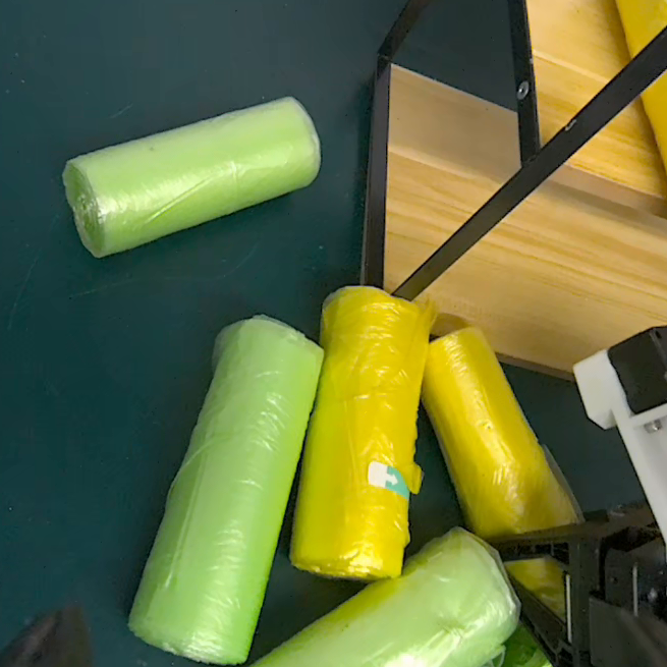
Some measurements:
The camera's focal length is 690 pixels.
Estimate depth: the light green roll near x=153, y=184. 35.0cm.
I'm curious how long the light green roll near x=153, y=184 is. 14.0cm.
